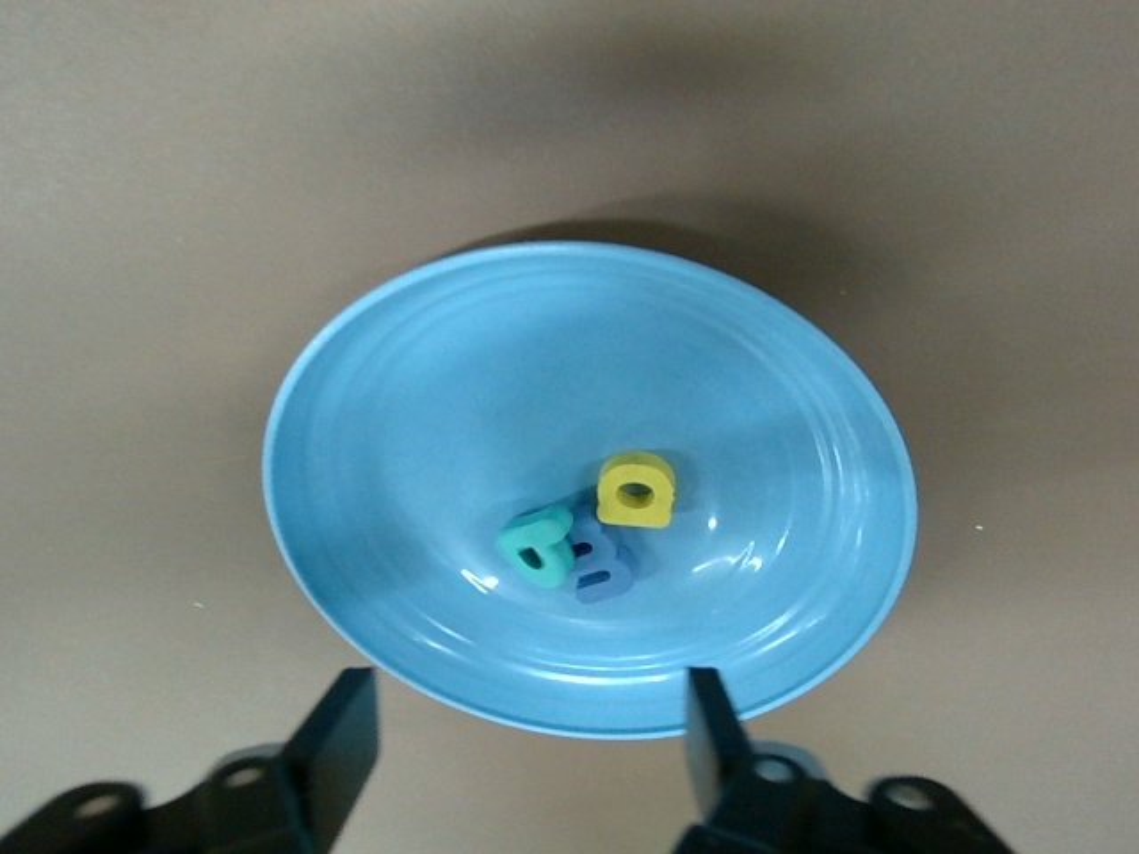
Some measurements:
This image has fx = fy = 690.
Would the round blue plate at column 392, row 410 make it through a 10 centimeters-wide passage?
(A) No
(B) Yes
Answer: (A)
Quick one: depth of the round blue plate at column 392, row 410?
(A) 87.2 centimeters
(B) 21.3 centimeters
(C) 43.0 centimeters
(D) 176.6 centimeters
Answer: (B)
